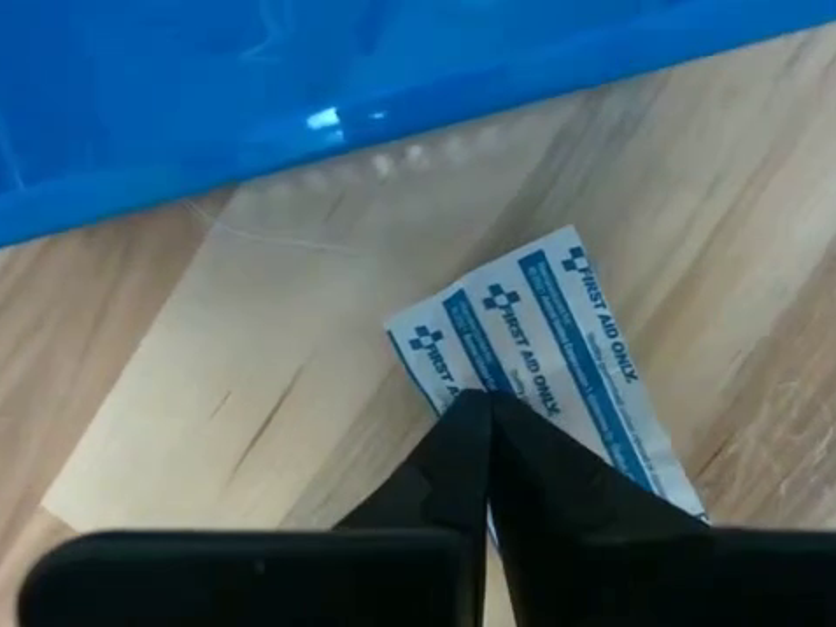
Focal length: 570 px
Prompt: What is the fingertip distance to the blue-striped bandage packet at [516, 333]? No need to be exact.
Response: ~0.02 m

